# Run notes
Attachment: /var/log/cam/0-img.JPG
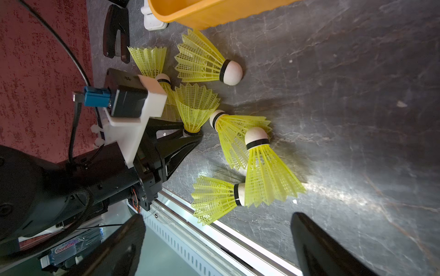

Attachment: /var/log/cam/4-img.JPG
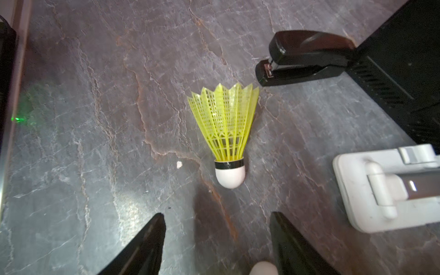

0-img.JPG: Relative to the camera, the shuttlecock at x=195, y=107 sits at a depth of 21.2 cm.
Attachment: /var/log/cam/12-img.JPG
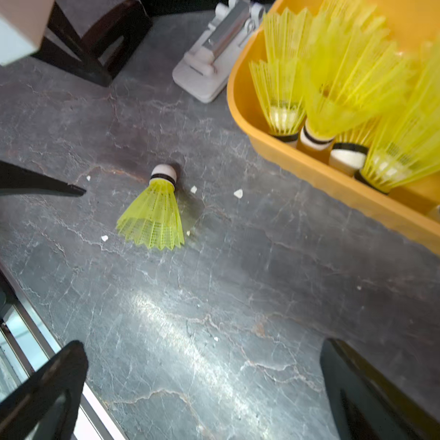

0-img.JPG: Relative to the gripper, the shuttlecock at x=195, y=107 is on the left.
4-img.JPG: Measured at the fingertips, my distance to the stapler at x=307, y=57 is 16.0 cm.
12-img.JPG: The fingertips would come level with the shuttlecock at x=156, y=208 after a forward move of 14.0 cm.
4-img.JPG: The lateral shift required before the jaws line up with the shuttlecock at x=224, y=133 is 0.5 cm to the right.
